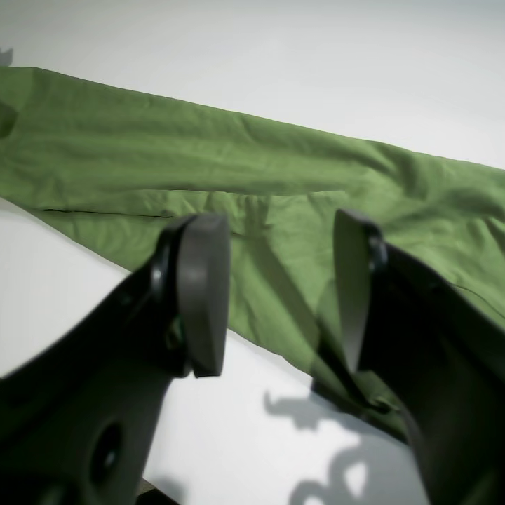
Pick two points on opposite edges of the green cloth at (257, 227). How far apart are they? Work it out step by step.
Actual size ≈ 18.9 cm
Edges: (235, 331), (281, 123)
Size in the image = sqrt((281 - 235)^2 + (331 - 123)^2) = 213 px
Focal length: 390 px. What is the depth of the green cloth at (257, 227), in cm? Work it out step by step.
Distance = focal length * actual size / size in the image = 390 * 18.9 / 213 = 34.6 cm
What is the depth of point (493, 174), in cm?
30.2
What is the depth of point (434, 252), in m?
0.292
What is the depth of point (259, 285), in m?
0.305
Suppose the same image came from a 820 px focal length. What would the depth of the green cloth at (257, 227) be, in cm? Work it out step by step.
Distance = focal length * actual size / size in the image = 820 * 18.9 / 213 = 72.8 cm
